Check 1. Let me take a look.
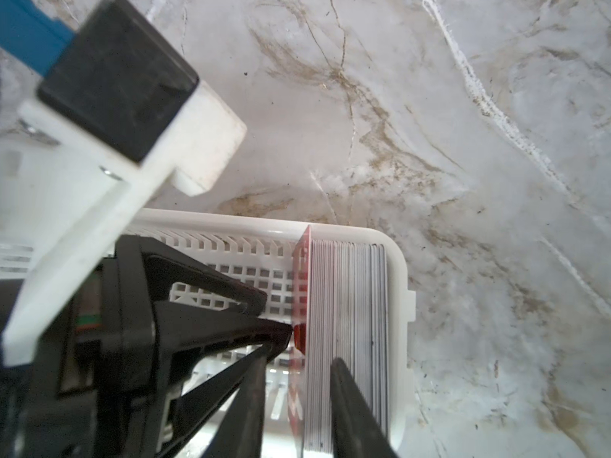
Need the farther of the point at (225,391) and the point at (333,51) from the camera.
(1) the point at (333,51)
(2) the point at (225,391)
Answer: (1) the point at (333,51)
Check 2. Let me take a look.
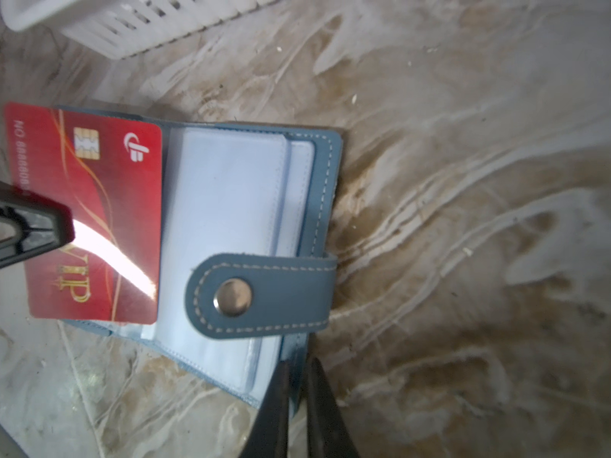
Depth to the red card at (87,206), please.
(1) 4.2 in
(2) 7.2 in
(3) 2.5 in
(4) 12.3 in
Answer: (1) 4.2 in
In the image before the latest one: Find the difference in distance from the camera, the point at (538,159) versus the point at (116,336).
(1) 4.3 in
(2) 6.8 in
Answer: (1) 4.3 in
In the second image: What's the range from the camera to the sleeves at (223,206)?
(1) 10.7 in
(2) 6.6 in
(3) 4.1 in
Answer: (3) 4.1 in
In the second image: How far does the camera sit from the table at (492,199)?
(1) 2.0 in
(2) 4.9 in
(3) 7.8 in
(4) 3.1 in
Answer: (4) 3.1 in
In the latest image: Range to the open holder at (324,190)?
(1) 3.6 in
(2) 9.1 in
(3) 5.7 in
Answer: (1) 3.6 in
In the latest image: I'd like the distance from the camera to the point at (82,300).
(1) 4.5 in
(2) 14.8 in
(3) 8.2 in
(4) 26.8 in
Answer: (1) 4.5 in
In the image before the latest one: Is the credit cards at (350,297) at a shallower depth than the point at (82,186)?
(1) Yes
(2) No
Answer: (2) No
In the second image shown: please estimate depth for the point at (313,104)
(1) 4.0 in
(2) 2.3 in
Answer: (1) 4.0 in
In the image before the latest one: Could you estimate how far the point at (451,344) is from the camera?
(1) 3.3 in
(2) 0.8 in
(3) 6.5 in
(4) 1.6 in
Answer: (3) 6.5 in
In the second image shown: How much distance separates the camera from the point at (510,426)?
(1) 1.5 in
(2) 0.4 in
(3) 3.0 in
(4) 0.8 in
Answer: (3) 3.0 in
